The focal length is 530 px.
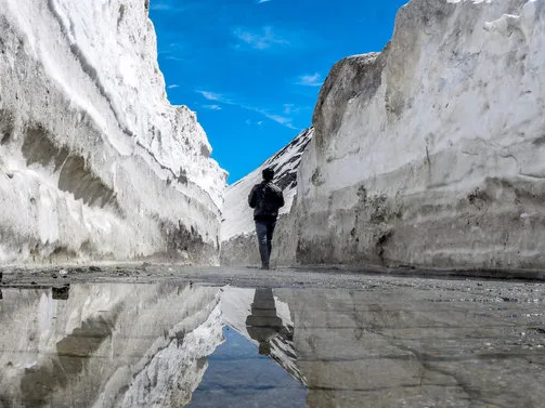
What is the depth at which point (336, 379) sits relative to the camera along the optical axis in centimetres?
121

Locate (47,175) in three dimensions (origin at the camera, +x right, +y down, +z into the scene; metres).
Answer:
(-2.55, -0.32, 5.90)

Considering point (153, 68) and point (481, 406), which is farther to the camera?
point (153, 68)

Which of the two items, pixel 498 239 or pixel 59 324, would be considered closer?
pixel 59 324

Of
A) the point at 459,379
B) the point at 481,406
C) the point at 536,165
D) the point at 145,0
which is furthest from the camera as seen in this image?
the point at 145,0

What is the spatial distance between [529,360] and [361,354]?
420 millimetres

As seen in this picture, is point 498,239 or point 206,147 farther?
point 206,147

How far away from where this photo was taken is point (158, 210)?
37.9 feet

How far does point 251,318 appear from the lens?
7.18 ft

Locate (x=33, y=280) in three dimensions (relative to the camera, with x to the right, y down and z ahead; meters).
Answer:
(-1.58, 0.51, 3.44)

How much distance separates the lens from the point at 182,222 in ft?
44.9

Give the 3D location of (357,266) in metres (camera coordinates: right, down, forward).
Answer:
(1.84, 1.37, 11.61)

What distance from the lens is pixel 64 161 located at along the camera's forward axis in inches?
247

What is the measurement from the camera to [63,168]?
20.7 feet

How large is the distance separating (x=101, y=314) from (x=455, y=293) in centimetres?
241

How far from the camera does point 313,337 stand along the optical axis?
175 centimetres

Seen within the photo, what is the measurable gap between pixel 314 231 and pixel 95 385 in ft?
47.0

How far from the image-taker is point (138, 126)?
10306 millimetres

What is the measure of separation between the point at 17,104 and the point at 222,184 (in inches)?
647

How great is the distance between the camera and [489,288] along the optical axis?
4243 millimetres

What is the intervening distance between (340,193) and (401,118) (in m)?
3.45

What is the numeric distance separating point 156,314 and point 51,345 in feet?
2.65

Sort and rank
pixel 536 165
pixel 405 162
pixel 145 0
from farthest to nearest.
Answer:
pixel 145 0, pixel 405 162, pixel 536 165
